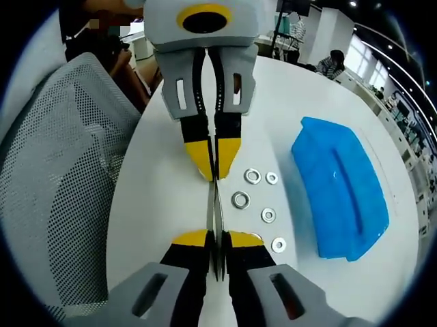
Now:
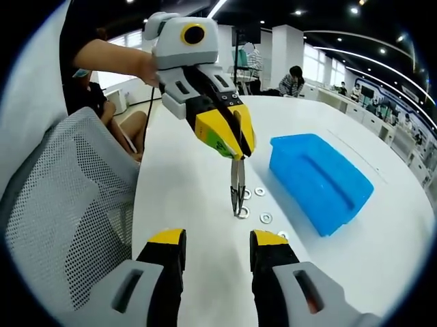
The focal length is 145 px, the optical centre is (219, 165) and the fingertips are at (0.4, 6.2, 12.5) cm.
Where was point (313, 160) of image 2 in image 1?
[341, 160]
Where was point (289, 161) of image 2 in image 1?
[316, 151]
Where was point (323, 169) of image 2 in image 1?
[348, 174]
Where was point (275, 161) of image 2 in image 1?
[300, 145]
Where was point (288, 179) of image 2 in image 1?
[308, 173]
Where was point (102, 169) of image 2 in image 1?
[98, 118]
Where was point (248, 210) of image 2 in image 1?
[249, 199]
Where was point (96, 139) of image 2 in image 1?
[94, 86]
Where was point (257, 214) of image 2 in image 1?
[259, 207]
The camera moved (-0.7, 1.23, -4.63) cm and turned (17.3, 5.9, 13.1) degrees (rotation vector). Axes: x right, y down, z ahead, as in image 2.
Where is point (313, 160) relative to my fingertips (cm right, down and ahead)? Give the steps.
In image 1: (341, 160)
Lens distortion: too large to triangulate
Depth ≈ 25.0 cm
Right of the camera ≈ 19.2 cm
Down from the camera ≈ -1.1 cm
From the fingertips = (right, down, depth) − fingertips = (19.2, -1.1, 25.0) − (0.4, 6.2, 12.5) = (18.8, -7.3, 12.5) cm
Between the fingers? no
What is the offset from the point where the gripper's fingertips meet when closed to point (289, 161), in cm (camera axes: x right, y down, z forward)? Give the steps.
In image 1: (316, 151)
Lens distortion: too large to triangulate
Depth ≈ 18.4 cm
Right of the camera ≈ 9.7 cm
Down from the camera ≈ -0.6 cm
From the fingertips = (right, down, depth) − fingertips = (9.7, -0.6, 18.4) − (0.4, 6.2, 12.5) = (9.3, -6.8, 5.9) cm
Between the fingers? no
